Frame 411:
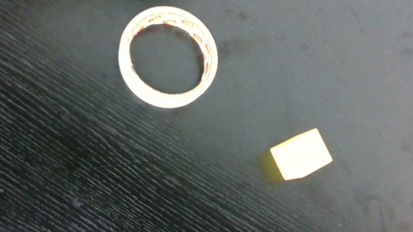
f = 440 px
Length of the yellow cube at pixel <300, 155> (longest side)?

approximately 66 mm

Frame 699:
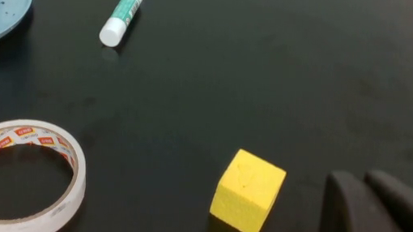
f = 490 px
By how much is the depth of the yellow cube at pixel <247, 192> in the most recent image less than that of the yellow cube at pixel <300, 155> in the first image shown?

102 mm

